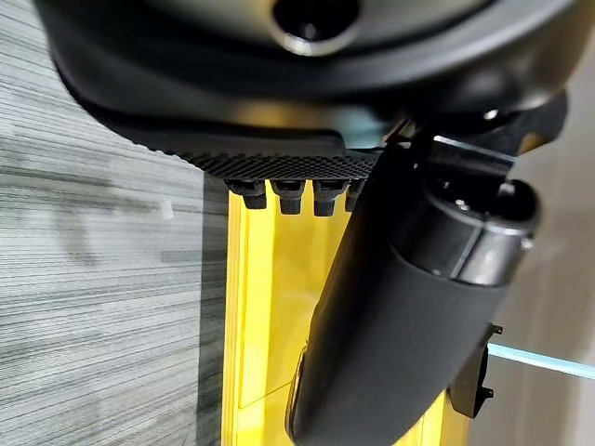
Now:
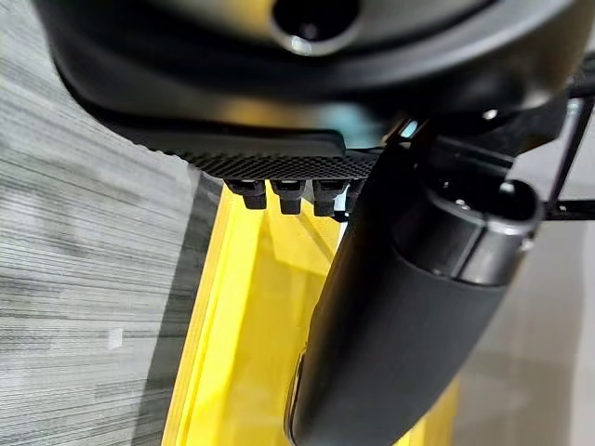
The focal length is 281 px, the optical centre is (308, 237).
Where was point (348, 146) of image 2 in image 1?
on the gripper
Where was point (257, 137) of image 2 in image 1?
on the gripper
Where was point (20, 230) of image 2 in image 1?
[58, 94]
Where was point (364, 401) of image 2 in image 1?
on the gripper
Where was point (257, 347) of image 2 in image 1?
hidden
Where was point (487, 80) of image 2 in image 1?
on the gripper
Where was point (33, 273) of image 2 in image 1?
[80, 138]
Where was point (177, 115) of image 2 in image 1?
on the gripper
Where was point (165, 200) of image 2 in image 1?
hidden
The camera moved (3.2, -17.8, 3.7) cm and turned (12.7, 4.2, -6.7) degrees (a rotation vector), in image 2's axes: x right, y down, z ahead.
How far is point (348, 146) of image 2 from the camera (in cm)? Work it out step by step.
Match in image 1: it moves with the camera, so can't triangulate
Depth by eye ≈ 6.5 cm
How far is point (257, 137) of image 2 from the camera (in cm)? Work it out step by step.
Match in image 1: it moves with the camera, so can't triangulate
Depth by eye ≈ 6.2 cm
